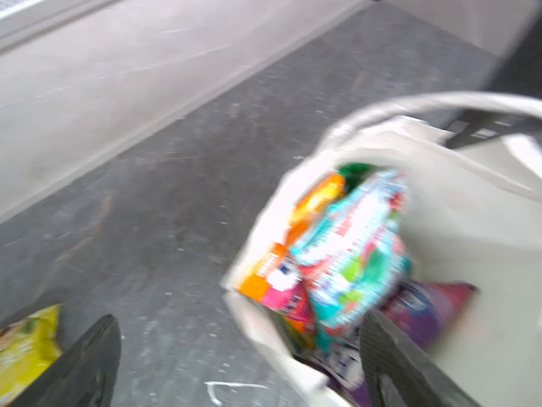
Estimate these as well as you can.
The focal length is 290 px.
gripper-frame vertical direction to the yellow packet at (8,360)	down
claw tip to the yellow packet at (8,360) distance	37.0 centimeters
